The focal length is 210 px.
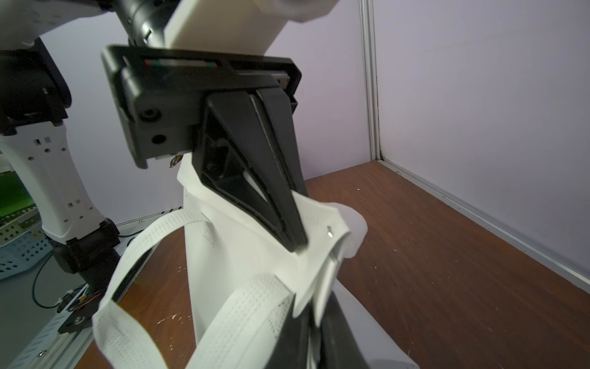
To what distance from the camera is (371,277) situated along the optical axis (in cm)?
34.5

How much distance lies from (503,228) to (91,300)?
784 millimetres

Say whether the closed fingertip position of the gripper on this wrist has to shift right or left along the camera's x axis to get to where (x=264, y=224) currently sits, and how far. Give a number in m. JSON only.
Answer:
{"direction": "left", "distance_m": 0.024}

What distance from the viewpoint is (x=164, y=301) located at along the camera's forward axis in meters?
0.385

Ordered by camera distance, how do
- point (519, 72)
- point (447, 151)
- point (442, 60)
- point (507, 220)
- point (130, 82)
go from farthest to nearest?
point (447, 151), point (442, 60), point (507, 220), point (519, 72), point (130, 82)

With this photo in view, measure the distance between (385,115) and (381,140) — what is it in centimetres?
8.8

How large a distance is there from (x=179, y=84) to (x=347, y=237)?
0.093 m

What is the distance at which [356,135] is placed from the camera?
739mm

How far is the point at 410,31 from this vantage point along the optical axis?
482 mm

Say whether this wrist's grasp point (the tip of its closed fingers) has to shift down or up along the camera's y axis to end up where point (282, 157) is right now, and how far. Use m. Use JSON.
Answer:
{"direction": "up", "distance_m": 0.065}

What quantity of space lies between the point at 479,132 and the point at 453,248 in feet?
0.666

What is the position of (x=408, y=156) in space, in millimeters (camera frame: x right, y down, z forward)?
(315, -78, 605)

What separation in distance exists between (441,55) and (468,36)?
0.064 metres

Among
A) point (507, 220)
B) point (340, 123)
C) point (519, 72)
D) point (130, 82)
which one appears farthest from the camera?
point (340, 123)

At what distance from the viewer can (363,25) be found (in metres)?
0.611

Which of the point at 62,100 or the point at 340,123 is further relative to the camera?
the point at 340,123

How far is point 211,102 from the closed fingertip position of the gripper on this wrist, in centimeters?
9.8

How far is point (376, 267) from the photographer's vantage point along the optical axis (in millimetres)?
359

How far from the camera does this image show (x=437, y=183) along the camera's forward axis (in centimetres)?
51.0

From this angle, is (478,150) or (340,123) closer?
(478,150)

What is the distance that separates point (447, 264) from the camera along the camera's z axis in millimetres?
332

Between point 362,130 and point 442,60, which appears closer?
point 442,60

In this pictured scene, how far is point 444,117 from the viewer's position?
452 mm

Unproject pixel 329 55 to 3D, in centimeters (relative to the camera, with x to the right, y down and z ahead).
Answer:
(8.8, -37.2, 63.5)

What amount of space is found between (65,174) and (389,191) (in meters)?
0.672

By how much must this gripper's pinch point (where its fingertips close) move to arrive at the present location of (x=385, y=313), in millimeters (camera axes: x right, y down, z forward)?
(112, 116, 195)

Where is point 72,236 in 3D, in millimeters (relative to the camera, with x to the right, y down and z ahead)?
(-414, 86, 372)
